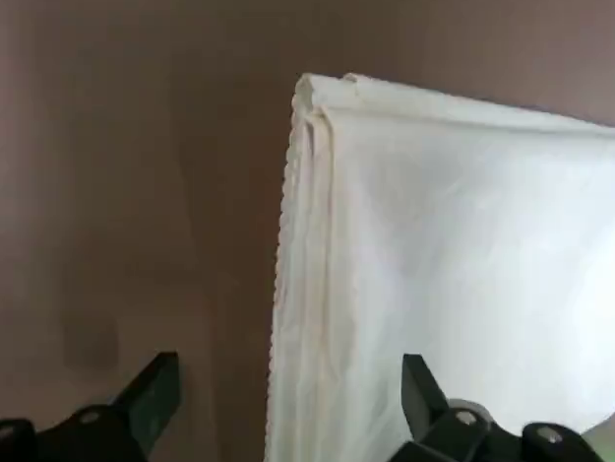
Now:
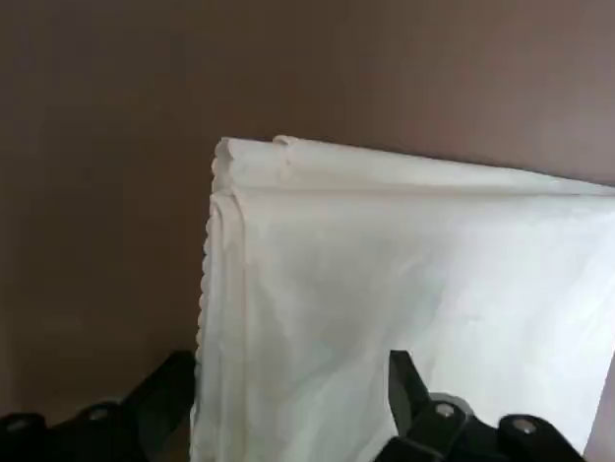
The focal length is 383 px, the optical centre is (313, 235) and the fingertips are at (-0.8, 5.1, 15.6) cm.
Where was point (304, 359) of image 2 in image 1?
[375, 277]
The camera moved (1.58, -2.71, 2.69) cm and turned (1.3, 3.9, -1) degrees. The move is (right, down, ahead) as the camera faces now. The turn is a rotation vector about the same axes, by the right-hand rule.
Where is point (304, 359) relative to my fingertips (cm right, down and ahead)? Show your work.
Match in image 1: (375, 277)
Lens distortion: small
Corrected for the turn = (375, 277) rotated by (-1.3, -3.9, 1) degrees = (348, 286)
Parallax in y = 286 - 359 = -73 px
Pixels from centre = 286 - 235 = 51 px
Depth = (focal length × move down - pixels from centre × move ahead) / parallax = (383 × (-2.71) - 51 × 2.69) / (-73) = (-1037.93 - 137.19) / (-73) = -1175.12 / (-73) = 16.1 cm
Right of the camera = (x - centre x) × depth / focal length = (304 - 313) × 16.1 / 383 = -0.4 cm
Down from the camera = (y - centre y) × depth / focal length = (359 - 235) × 16.1 / 383 = 5.2 cm
From the fingertips = (right, down, depth) - fingertips = (-0.4, 5.2, 16.1) - (-0.8, 5.1, 15.6) = (0.4, 0.1, 0.5) cm
Between the fingers? maybe
